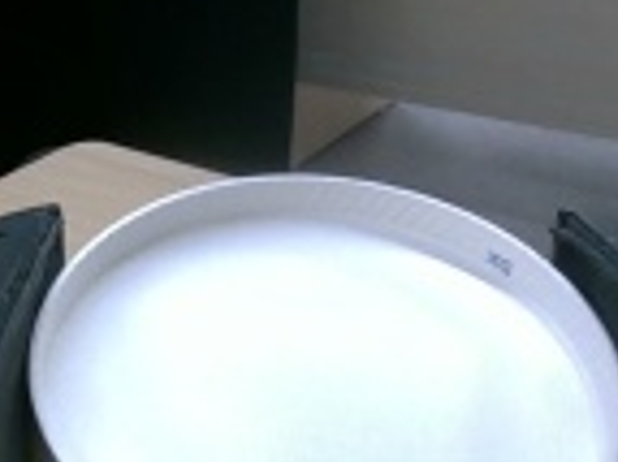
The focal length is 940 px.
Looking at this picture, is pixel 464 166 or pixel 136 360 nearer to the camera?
pixel 136 360

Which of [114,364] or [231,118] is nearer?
[114,364]

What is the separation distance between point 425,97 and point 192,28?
0.53 meters

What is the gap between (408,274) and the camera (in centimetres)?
9.7

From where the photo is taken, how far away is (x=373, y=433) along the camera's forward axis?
80 millimetres

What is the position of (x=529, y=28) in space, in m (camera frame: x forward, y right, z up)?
(1.566, 0.355, 0.332)

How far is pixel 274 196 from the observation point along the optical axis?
10.3 centimetres

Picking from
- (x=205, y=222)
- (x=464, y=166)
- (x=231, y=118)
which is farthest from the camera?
(x=464, y=166)

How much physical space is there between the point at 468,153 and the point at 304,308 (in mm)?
1739

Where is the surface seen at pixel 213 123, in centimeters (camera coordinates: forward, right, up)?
(145.0, -15.0, 16.8)

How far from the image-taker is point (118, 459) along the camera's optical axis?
0.07 meters

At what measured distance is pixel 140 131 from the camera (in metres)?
1.38

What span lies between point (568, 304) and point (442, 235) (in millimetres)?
15

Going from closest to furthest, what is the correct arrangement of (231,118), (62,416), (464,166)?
(62,416) → (231,118) → (464,166)

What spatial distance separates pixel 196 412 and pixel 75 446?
11 millimetres

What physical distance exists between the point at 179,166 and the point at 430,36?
111.5 centimetres

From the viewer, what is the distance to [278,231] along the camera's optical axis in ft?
0.33

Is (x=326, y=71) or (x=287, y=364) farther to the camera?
(x=326, y=71)

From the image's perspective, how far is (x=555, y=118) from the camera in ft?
5.31

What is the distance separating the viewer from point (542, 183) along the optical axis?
1.71 metres

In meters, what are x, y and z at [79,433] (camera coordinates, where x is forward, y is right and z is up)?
(0.076, -0.019, -0.017)

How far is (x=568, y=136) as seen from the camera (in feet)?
5.41
